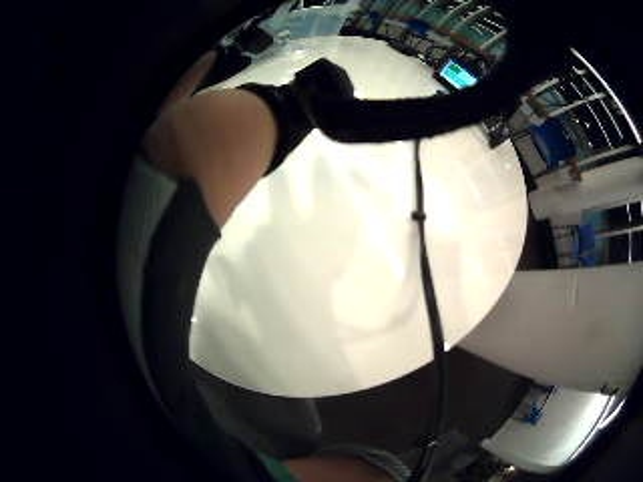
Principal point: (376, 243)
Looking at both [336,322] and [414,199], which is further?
[414,199]

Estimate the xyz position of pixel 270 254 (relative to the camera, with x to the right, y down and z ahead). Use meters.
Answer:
(-0.089, 0.009, 0.119)

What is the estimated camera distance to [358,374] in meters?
0.117

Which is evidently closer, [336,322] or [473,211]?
[336,322]

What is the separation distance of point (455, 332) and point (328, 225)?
174mm

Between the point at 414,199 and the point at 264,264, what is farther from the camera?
the point at 414,199

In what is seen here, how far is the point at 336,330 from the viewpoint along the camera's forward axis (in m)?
0.125

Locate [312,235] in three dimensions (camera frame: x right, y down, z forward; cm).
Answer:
(-5.6, -0.6, 13.7)

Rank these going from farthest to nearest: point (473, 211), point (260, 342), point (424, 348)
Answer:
point (473, 211) > point (424, 348) > point (260, 342)

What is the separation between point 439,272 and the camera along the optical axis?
0.167 meters

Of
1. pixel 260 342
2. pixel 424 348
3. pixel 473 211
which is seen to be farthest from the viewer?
pixel 473 211

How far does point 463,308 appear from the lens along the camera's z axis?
16.4 cm

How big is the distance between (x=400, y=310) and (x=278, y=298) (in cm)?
10.8

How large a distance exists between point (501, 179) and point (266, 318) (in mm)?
439

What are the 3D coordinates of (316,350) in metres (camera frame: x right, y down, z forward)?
(-0.052, 0.092, 0.115)

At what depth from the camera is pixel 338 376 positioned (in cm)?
11.2

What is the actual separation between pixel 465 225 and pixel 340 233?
0.527ft

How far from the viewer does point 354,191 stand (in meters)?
0.160

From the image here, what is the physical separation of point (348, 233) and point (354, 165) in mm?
79

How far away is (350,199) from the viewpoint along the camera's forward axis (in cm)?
15.7

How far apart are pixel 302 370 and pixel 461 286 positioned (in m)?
0.186

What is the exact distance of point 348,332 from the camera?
0.416ft

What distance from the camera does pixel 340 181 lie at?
6.23 inches
